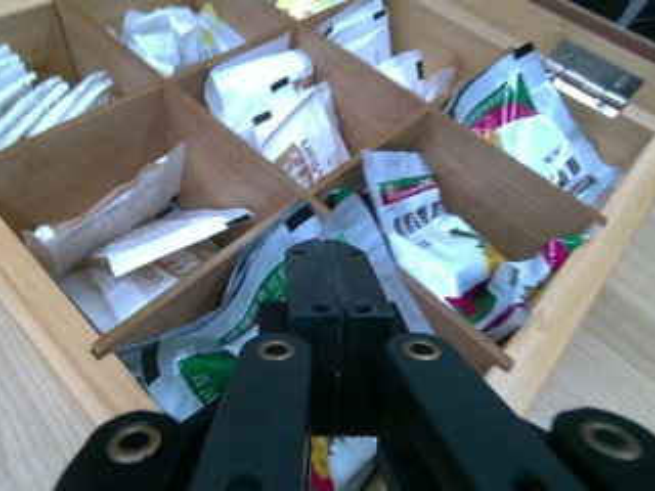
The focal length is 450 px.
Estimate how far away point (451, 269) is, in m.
0.135
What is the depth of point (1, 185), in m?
0.133
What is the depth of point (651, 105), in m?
0.186
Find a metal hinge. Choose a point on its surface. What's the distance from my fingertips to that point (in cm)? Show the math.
Where the fingertips would meet: pixel (321, 271), depth ~ 11.2 cm
Metal hinge: pixel (586, 76), depth ~ 19.4 cm
Ahead = object depth - fingertip depth = 19.4 - 11.2 = 8.2 cm
Right of the fingertips ~ 12.3 cm
Down from the fingertips ~ -8.1 cm
Straight-line distance = sqrt(ahead**2 + right**2 + down**2) = sqrt(8.2**2 + 12.3**2 + (-8.1)**2) = 16.9 cm
